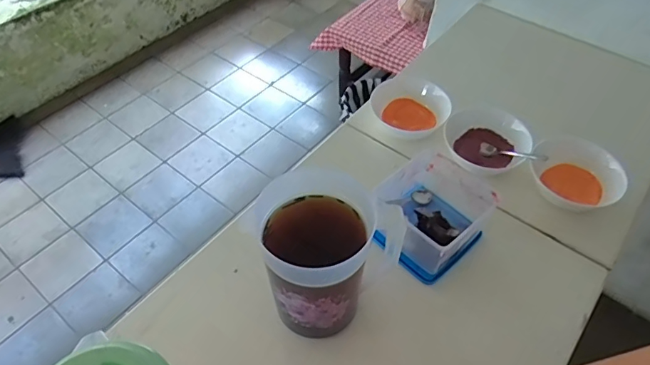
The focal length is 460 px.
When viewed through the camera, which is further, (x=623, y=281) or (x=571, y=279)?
(x=623, y=281)

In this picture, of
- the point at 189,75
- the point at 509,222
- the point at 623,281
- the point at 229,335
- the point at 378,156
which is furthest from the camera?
the point at 189,75

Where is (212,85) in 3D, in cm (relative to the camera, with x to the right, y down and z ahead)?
(-56.6, -48.4, 231.7)

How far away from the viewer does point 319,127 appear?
2217 mm

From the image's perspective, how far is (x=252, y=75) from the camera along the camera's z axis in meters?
2.420

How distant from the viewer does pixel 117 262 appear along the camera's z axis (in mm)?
1628

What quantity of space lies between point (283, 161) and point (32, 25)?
48.22 inches

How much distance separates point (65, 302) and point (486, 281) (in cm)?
140.3

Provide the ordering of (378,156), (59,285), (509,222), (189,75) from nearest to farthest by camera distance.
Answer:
(509,222), (378,156), (59,285), (189,75)

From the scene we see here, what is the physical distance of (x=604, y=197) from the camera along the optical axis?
2.491 feet

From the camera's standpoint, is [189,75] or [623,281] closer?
[623,281]

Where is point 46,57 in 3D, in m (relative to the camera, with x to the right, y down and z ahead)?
(-1.270, -0.571, 2.111)

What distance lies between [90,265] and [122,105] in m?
0.890

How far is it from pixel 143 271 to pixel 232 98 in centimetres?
97.4

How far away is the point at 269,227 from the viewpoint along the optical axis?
55.2 cm

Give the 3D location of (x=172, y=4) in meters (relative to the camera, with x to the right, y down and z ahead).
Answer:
(-0.833, -0.974, 2.533)

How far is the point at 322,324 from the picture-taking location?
0.578 meters

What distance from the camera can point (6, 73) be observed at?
79.38 inches

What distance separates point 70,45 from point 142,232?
1082 millimetres

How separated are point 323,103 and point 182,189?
820mm

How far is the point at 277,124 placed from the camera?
211.9 cm

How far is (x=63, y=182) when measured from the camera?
1.882 metres
